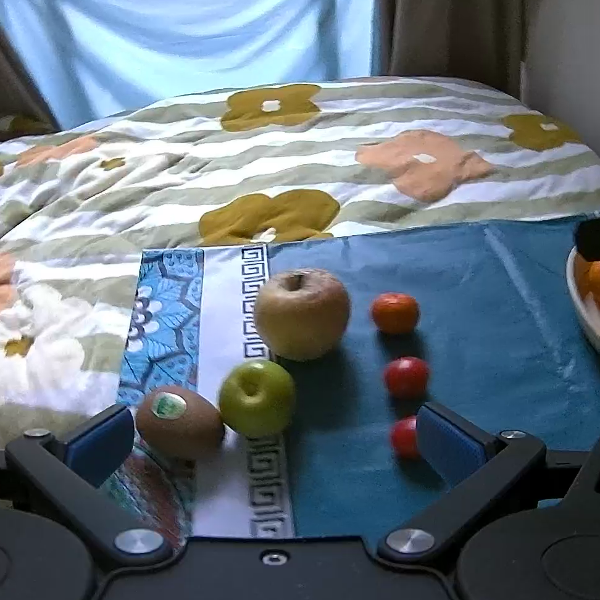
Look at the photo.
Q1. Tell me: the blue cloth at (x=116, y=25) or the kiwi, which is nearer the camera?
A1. kiwi

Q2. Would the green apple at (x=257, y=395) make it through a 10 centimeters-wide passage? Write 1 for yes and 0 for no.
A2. 1

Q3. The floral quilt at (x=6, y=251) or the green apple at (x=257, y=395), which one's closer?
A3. green apple

